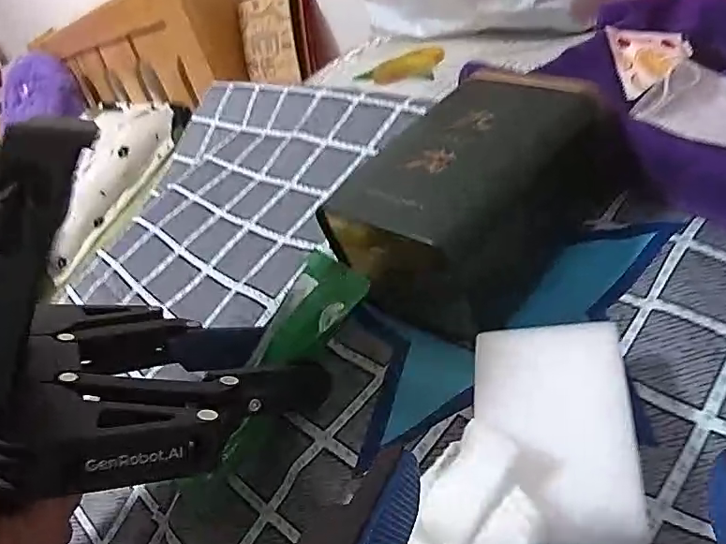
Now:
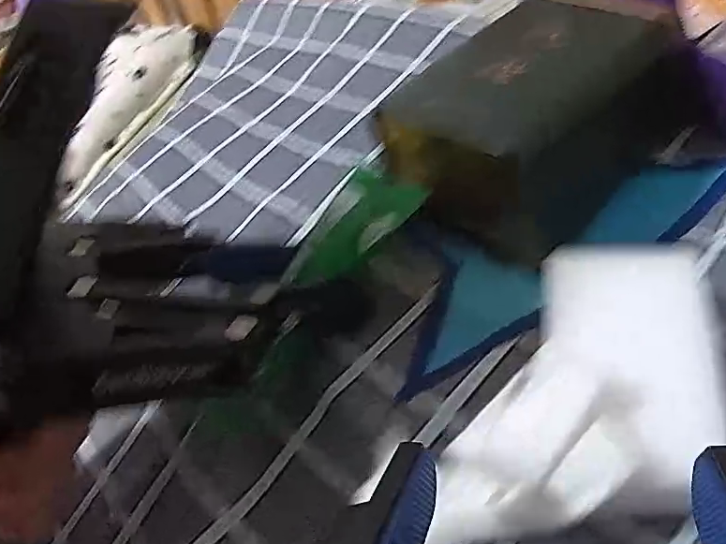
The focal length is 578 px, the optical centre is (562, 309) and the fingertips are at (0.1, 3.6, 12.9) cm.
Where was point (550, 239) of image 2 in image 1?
[482, 319]
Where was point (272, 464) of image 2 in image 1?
[247, 534]
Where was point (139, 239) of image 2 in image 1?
[123, 324]
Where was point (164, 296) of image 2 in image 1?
[144, 380]
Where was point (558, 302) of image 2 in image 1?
[484, 381]
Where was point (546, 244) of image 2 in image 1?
[478, 325]
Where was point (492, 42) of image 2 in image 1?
[430, 128]
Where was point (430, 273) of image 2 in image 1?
[383, 353]
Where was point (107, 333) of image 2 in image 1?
[93, 416]
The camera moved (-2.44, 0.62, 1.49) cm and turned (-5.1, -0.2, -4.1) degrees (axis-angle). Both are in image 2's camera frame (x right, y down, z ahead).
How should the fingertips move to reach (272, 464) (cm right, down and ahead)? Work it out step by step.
Match in image 1: (247, 534)
Lens distortion: too large to triangulate
Estimated depth: about 17.9 cm
Right of the camera: about -10.2 cm
Down from the camera: about 5.4 cm
From the fingertips = (right, down, depth) - fingertips = (-10.2, 5.4, 17.9) - (0.1, 3.6, 12.9) = (-10.3, 1.8, 5.0) cm
Between the fingers? no
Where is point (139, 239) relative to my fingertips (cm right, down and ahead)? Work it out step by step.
Match in image 1: (123, 324)
Lens distortion: too large to triangulate
Estimated depth: about 17.5 cm
Right of the camera: about -16.1 cm
Down from the camera: about -2.7 cm
From the fingertips = (right, down, depth) - fingertips = (-16.1, -2.7, 17.5) - (0.1, 3.6, 12.9) = (-16.2, -6.3, 4.6) cm
Between the fingers? no
